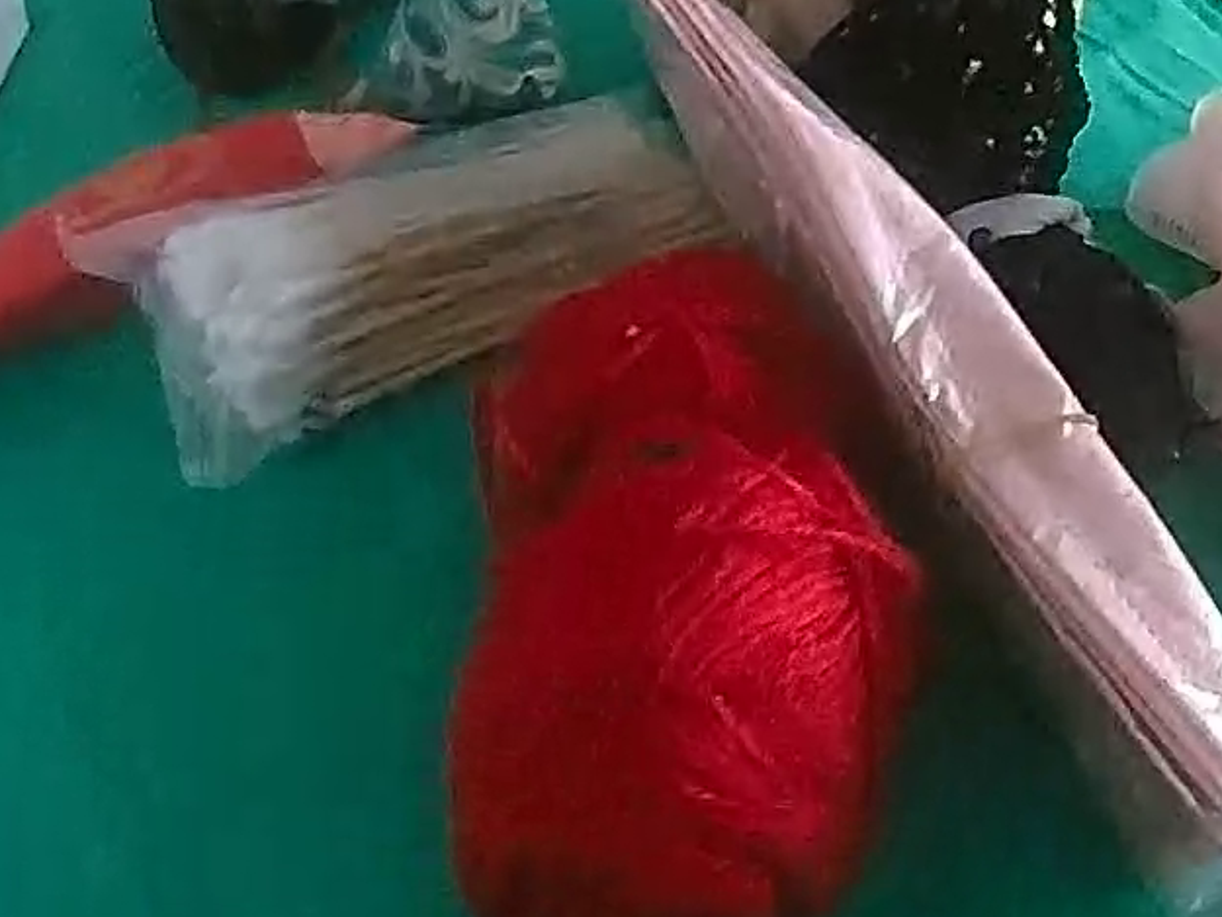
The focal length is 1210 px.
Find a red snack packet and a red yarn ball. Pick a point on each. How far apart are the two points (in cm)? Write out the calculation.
Red snack packet: at (16, 296), depth ≈ 21.3 cm
Red yarn ball: at (700, 622), depth ≈ 14.7 cm
Offset across the image ≈ 16.3 cm
Depth offset = 21.3 - 14.7 = 6.6 cm
Straight-line distance = sqrt(offset across the image^2 + depth offset^2) = sqrt(16.3^2 + 6.6^2) = 17.6 cm
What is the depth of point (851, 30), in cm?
22.9
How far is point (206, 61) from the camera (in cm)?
28.2
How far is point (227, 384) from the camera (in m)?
0.202
